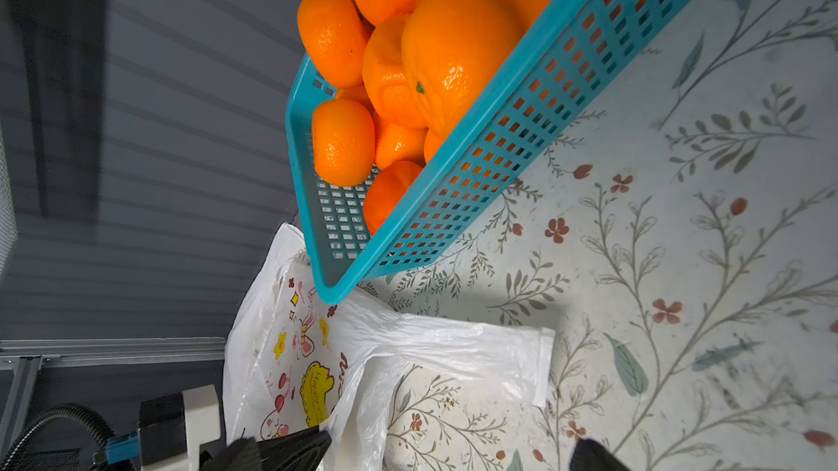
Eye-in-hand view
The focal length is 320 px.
If you compare how far the orange at (341, 123) and the teal basket at (589, 33) are from the gripper's fingertips, which one is closer?
=> the teal basket
Toward the teal basket at (589, 33): does the bag at (303, 346) go closer to the camera or farther from the camera?
=> closer
Tell me if the gripper is on the right or left side of the bag at (303, 346) as shown in the photo.
=> right
Down or up in the picture: which way must the bag at (303, 346) go to end up at the orange at (341, 123)?
=> up
